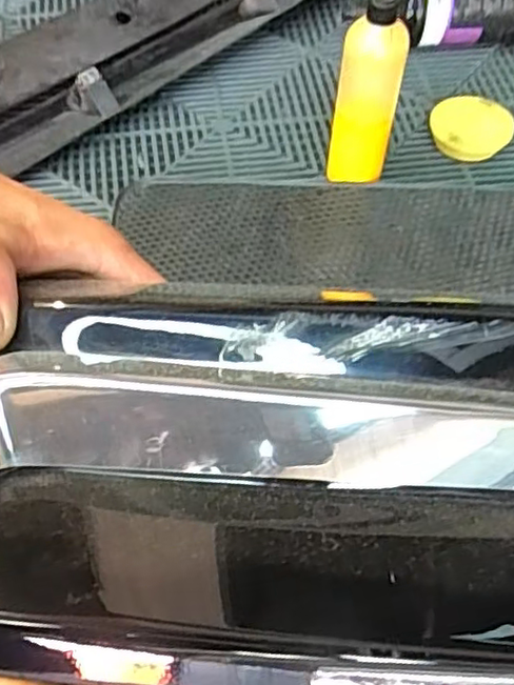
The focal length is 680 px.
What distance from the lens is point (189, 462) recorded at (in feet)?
0.599

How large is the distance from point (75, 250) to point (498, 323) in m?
0.157

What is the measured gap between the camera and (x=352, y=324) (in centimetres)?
21.6

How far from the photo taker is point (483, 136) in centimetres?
90.2

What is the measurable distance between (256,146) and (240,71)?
5.88 inches

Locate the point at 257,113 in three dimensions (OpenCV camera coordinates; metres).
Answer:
(-0.003, -0.279, 0.966)

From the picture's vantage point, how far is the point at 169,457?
18.3 cm

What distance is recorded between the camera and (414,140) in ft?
3.106

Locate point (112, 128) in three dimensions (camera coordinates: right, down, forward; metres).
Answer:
(-0.185, -0.254, 0.928)

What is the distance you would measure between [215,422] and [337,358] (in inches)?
1.97

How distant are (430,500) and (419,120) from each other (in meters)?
0.857

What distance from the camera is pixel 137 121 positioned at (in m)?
0.935

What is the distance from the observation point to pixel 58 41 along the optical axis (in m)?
0.964

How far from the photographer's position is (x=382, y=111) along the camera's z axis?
0.808 meters

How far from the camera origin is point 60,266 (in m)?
0.268

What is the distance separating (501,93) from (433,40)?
0.377ft

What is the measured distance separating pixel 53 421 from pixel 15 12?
1055mm

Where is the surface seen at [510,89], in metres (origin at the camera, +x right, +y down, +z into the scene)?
(0.331, -0.315, 1.013)
